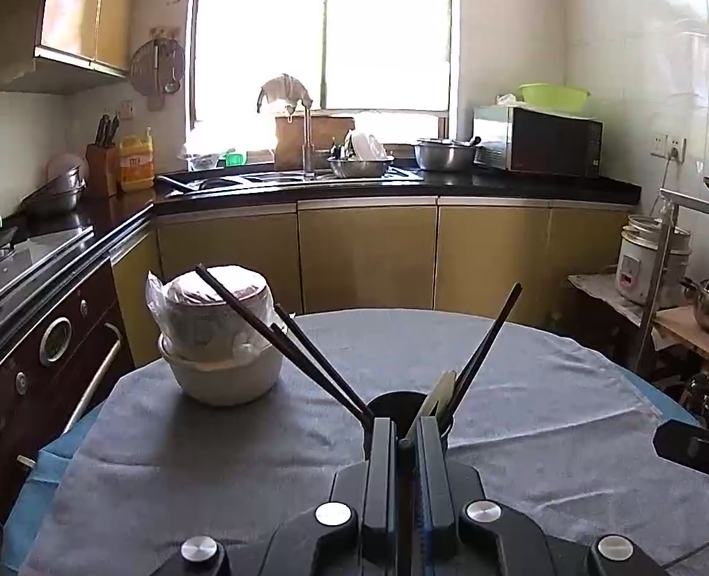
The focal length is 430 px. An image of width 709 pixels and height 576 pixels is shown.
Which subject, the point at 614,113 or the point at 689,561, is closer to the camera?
the point at 689,561

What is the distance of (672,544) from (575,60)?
2048mm

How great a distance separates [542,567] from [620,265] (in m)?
1.383

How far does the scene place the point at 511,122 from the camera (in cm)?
140.9

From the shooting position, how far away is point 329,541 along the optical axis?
0.070 metres

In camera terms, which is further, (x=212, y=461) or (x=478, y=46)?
(x=478, y=46)

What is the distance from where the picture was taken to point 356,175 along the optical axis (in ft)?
4.771

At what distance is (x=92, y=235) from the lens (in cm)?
80.3

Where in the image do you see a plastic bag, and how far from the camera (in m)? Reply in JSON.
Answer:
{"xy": [221, 340], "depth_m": 0.497}

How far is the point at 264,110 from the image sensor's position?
1410 millimetres

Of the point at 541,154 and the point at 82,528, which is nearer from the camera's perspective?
the point at 82,528

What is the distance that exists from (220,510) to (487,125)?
1.655 m

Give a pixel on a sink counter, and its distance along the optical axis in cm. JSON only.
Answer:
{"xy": [364, 180], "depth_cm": 128.2}

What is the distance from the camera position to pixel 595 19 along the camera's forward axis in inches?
56.27

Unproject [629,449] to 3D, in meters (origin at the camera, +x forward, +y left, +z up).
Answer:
(0.419, -0.335, -0.195)

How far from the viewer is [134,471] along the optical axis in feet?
1.376

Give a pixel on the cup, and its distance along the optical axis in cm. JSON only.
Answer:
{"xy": [399, 403], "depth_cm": 39.5}

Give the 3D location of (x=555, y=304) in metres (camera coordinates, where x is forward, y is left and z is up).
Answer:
(1.485, -0.752, -0.053)

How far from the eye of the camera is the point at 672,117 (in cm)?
114.5

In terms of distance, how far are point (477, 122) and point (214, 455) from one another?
5.508ft
